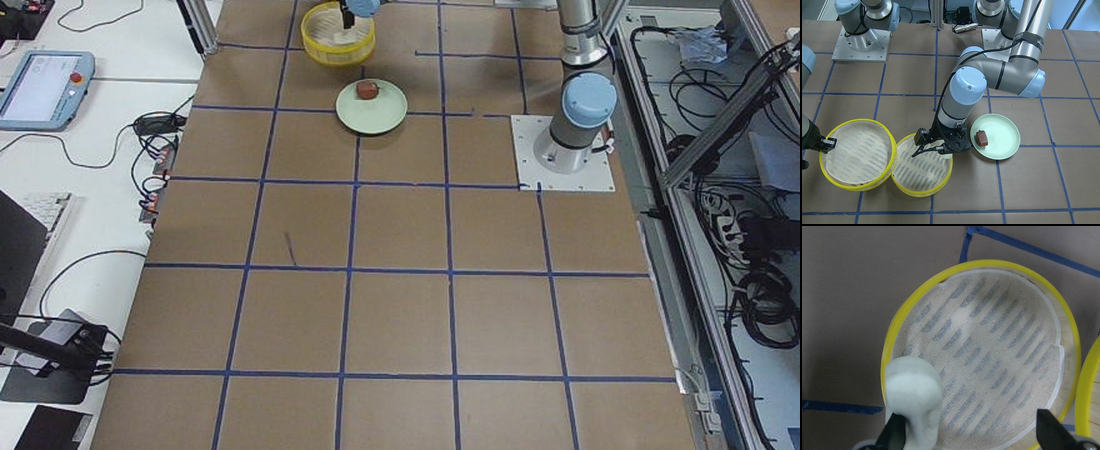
- Estimate the camera's range to the white bun at pixel (914,398).
A) 97 cm B) 28 cm C) 15 cm D) 53 cm
- C
- Looking at this photo, what's the depth of the point at (941,332)?
A) 4 cm B) 13 cm C) 24 cm D) 7 cm
- C
- What is the depth value of the point at (1055,247)?
A) 30 cm B) 19 cm
- A
